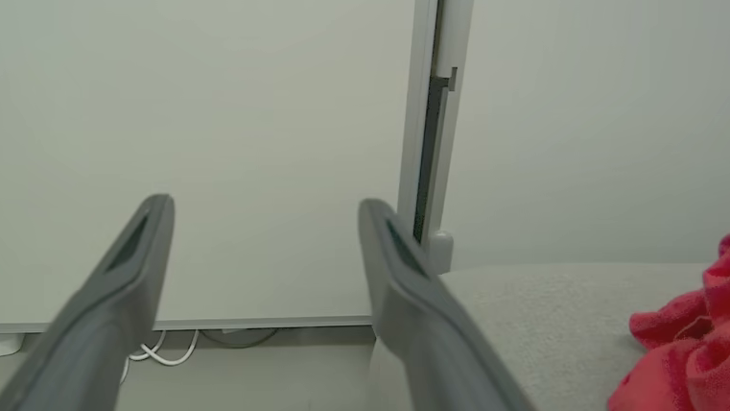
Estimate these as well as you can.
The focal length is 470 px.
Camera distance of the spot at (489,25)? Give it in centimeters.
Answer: 67.3
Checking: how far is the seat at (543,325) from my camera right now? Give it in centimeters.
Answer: 40.5
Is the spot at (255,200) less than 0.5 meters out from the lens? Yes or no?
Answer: no
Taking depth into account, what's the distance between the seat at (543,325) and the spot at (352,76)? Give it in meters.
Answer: 0.410
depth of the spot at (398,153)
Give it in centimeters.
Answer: 72.8
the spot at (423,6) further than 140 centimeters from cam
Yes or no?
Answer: no
